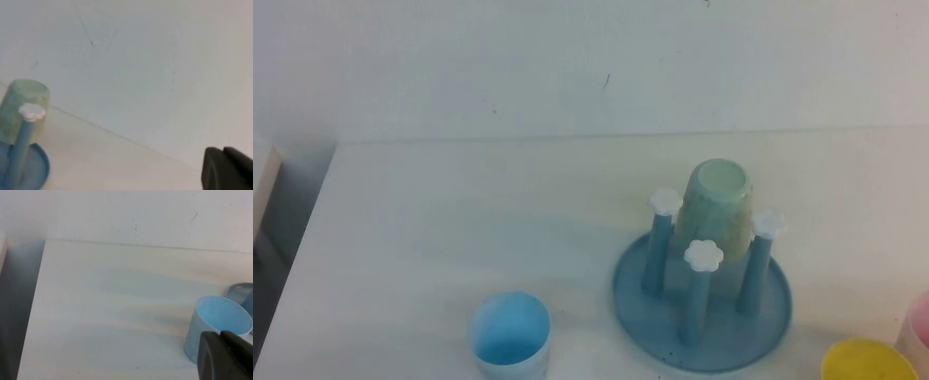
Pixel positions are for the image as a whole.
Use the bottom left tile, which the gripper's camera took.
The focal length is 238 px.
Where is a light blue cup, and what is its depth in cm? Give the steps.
Location: (215, 323)
Edge pixels: (186, 337), (241, 306)
Size in the image = sqrt((241 - 186)^2 + (337 - 306)^2) = 63 px
True size: about 9.0 cm
Depth = focal length * true size / size in the image = 238 * 9.0 / 63 = 34.0 cm
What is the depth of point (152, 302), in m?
0.46
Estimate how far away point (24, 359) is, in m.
0.32
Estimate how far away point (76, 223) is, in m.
0.55
